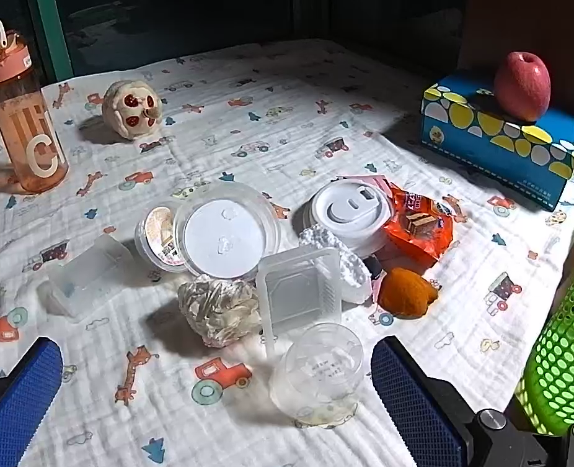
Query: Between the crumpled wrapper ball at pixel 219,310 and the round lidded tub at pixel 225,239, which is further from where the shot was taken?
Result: the round lidded tub
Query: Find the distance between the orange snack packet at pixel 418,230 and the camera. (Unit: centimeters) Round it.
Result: 34 cm
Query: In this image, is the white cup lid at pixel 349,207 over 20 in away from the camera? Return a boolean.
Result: false
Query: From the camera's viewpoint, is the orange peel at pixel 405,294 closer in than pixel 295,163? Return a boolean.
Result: true
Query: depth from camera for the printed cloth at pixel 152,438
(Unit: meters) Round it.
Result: 0.22 m
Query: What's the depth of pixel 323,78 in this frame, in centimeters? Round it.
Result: 70 cm
